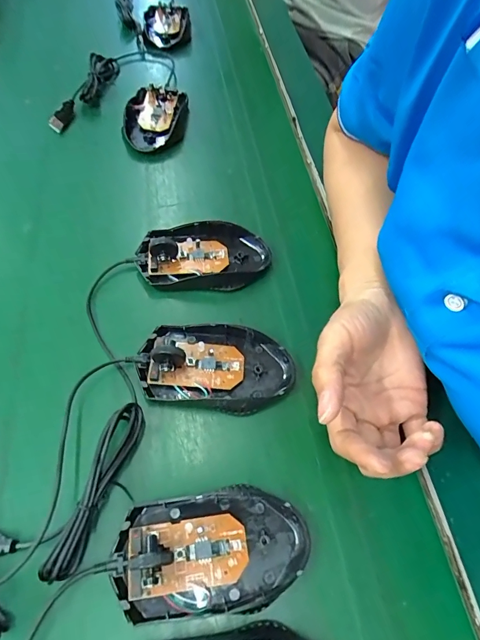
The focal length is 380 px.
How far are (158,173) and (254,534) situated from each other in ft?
1.133

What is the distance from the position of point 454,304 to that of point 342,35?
0.896 meters

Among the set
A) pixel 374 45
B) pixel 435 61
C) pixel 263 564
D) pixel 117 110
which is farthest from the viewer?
pixel 117 110

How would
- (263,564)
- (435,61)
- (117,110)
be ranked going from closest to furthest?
1. (435,61)
2. (263,564)
3. (117,110)

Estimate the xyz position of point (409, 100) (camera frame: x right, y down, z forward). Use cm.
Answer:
(10.6, -13.7, 23.7)

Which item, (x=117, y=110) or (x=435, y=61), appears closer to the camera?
(x=435, y=61)

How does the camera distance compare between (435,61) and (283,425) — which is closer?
(435,61)

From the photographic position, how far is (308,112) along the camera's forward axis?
68.6cm

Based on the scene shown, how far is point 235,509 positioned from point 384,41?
0.321 meters

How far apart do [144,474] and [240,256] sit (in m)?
0.193

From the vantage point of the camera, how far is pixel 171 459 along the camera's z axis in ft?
0.876

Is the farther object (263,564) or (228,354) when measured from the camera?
(228,354)

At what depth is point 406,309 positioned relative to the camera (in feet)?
0.808

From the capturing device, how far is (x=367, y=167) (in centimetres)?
34.0

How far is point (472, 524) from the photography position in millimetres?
246

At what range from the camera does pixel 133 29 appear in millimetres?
524

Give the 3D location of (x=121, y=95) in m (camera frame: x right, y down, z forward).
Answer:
(-0.151, -0.286, 0.483)

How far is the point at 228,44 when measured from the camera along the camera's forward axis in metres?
0.559

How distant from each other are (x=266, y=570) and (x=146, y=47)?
60.9cm

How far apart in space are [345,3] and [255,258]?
2.699 ft

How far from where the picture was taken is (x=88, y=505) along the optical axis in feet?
0.739

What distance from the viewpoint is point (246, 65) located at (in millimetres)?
638

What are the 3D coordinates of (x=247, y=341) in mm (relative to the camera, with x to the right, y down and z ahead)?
(6, 17, 303)
